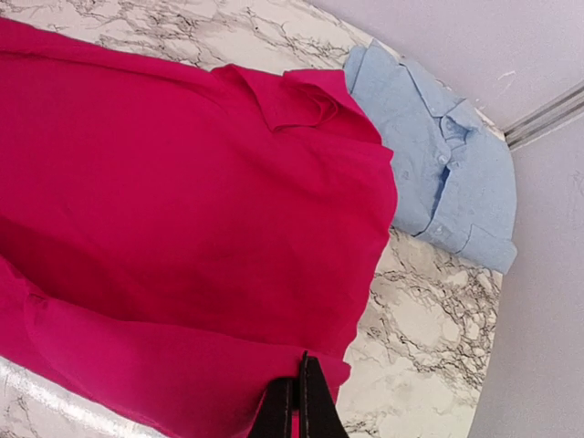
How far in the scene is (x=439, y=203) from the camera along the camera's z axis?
30.0 centimetres

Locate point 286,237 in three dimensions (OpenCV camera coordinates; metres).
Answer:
(0.002, 0.018, 0.275)

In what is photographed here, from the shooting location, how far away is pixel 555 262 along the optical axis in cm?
31.9

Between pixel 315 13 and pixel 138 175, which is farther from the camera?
pixel 315 13

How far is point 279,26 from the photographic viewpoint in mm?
354

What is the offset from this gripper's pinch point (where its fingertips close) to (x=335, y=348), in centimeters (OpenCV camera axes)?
(4.3, 6.1, 16.1)

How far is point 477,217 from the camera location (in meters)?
0.325

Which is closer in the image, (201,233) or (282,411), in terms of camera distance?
(282,411)

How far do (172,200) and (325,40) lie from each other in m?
0.289

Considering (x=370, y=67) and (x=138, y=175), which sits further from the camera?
(x=370, y=67)

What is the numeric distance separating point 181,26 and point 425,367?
0.477 meters

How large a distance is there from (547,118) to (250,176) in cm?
50.0

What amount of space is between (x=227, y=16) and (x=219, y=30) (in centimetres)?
3.1

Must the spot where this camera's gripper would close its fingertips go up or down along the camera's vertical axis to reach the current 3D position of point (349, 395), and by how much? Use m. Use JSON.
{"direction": "down", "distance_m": 0.117}

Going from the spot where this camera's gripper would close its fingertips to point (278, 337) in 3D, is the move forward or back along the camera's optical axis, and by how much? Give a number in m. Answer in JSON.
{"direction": "forward", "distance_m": 0.154}

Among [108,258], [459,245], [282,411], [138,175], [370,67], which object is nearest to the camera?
[282,411]

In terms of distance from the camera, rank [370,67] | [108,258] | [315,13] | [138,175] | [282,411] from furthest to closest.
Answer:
[315,13], [370,67], [138,175], [108,258], [282,411]

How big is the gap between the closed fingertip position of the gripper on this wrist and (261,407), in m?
0.028

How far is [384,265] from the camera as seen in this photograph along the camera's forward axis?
1.012 ft

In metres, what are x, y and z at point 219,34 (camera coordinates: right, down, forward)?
(-0.077, -0.216, 0.324)

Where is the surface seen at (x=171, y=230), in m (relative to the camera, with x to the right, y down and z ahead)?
(-0.094, 0.011, 0.251)

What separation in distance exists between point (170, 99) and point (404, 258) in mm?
290

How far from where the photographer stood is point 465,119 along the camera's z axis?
36.0 centimetres

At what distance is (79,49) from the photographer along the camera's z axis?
0.257 meters

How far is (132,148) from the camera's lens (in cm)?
25.9

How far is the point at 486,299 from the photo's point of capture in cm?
34.5

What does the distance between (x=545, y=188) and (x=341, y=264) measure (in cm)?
38.5
